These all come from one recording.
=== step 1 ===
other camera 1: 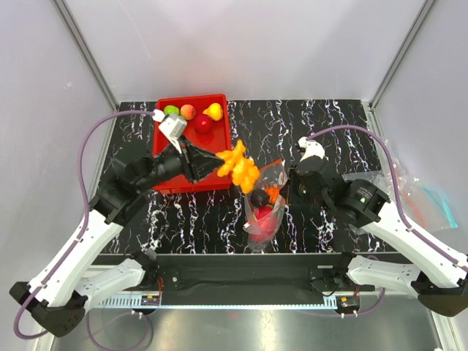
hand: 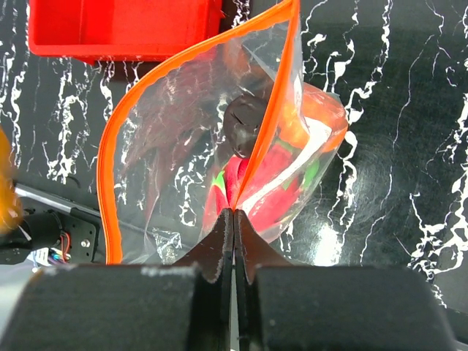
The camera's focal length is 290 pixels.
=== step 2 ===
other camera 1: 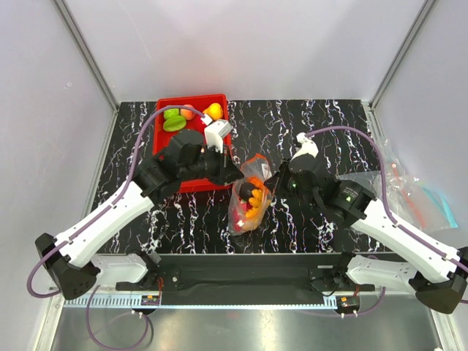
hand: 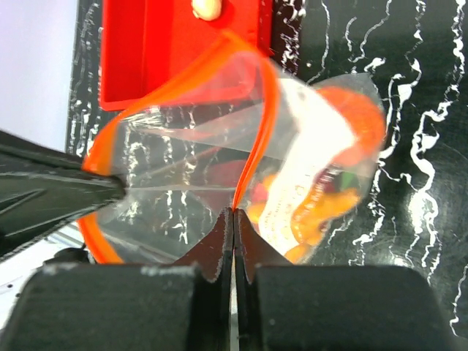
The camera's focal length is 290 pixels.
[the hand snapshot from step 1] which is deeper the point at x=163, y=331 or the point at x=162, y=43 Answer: The point at x=162, y=43
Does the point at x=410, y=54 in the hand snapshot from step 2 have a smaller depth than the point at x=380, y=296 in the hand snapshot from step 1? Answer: No
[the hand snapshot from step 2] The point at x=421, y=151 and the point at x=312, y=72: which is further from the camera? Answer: The point at x=312, y=72
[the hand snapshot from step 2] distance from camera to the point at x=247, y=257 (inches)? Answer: 3.3 inches
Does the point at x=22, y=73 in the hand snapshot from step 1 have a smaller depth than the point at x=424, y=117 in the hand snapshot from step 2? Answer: No
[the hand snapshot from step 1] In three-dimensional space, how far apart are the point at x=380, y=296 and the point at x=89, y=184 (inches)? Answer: 21.1 inches
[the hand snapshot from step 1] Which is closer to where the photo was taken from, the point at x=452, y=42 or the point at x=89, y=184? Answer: The point at x=452, y=42
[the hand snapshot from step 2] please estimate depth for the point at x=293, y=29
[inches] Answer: 15.2 inches
